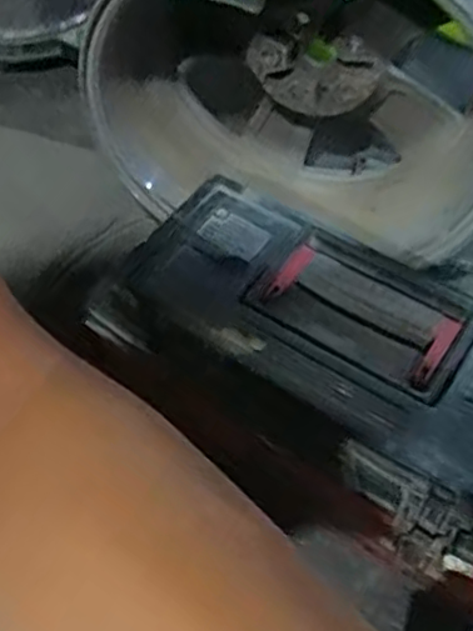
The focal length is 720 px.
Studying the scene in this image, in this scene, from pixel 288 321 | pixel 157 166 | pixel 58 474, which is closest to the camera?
pixel 58 474

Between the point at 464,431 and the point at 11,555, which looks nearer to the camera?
the point at 11,555

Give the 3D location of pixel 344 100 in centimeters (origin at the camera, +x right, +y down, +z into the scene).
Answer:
(12.8, -25.4, 84.1)

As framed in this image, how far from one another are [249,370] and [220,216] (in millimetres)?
164

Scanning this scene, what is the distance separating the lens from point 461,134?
2.779 ft

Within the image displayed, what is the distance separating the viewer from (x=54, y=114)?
1125mm

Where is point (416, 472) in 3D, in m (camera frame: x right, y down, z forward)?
(0.128, 0.112, 0.531)

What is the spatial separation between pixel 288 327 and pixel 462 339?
0.466 ft

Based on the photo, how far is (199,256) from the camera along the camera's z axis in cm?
65.3

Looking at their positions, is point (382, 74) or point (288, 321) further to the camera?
point (382, 74)

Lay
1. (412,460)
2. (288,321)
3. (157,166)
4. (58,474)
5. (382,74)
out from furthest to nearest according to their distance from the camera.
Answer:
1. (157,166)
2. (382,74)
3. (288,321)
4. (412,460)
5. (58,474)

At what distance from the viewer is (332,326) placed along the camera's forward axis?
24.19 inches

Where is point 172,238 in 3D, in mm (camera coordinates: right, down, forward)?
(-60, -72, 665)

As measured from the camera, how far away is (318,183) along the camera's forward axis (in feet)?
3.125

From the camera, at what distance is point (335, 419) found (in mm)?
563

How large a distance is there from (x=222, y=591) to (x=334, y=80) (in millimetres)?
732

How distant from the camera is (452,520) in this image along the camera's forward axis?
0.525 meters

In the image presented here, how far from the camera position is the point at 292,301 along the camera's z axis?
63.2 centimetres

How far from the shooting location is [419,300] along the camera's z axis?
627 mm

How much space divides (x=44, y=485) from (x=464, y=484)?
0.375m

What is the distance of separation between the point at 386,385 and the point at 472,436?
72mm

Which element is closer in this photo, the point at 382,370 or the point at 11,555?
the point at 11,555

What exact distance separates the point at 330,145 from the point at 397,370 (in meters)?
0.487
